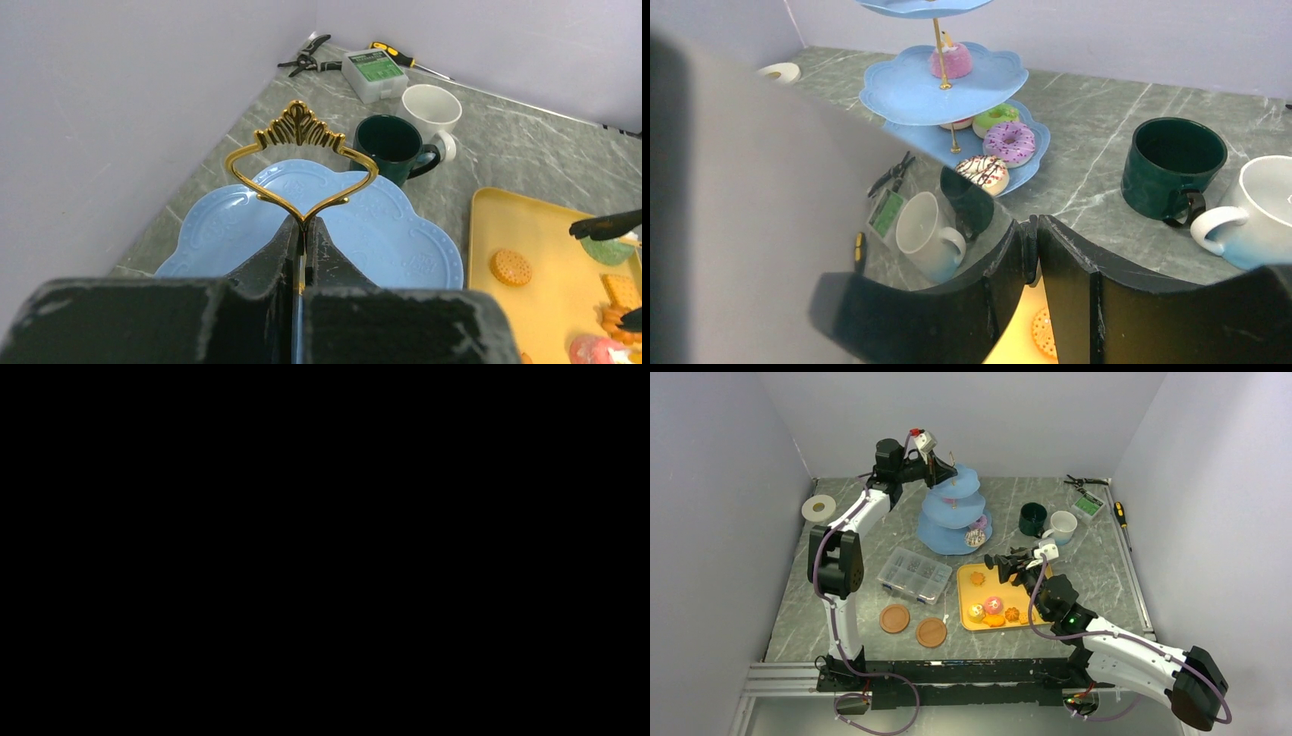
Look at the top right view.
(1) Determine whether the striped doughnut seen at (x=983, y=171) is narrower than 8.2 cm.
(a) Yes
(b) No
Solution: (a) Yes
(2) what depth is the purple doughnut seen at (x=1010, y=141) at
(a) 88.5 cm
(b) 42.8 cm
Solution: (b) 42.8 cm
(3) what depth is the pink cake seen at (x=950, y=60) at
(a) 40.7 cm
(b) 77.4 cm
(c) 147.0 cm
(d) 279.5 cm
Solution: (a) 40.7 cm
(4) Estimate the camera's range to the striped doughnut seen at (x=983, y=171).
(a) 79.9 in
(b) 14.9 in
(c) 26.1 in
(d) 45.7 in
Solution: (b) 14.9 in
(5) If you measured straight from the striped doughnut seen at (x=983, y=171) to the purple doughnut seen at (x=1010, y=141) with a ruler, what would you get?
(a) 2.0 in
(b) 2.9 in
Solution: (b) 2.9 in
